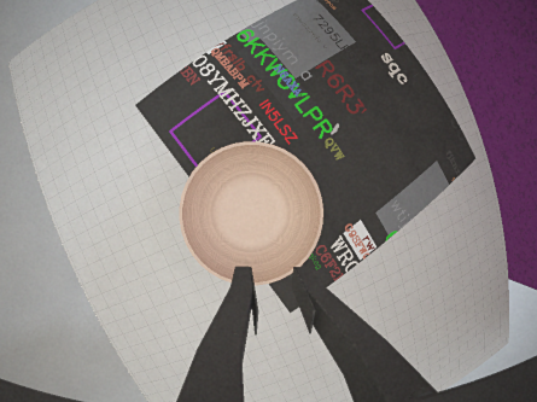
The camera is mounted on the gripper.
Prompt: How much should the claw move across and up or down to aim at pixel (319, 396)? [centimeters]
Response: right: 10.0 / down: 25.0

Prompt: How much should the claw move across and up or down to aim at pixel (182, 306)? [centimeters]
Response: left: 7.0 / down: 12.2

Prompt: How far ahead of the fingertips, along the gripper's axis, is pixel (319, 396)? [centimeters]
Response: 14.4

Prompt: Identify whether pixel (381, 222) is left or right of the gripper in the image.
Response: right

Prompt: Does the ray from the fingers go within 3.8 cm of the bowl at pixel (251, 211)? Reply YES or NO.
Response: YES.

